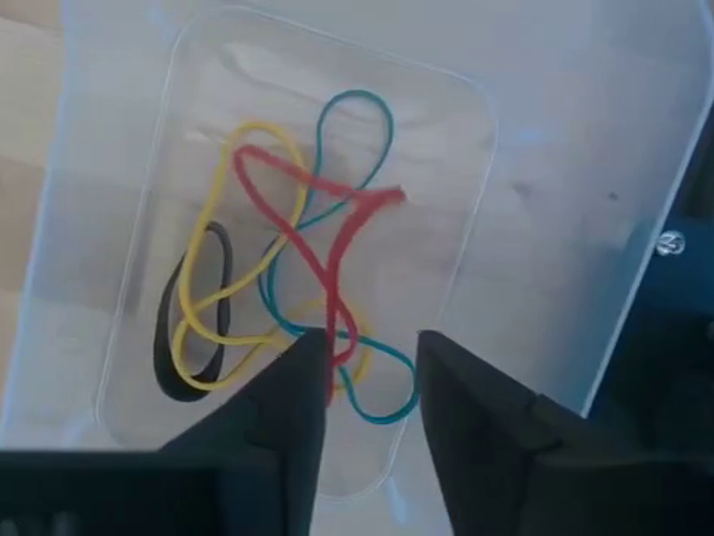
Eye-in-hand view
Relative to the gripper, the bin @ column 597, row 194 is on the right.
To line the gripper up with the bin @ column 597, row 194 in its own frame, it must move 0.017 m up.
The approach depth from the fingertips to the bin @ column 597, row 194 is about 0.083 m.
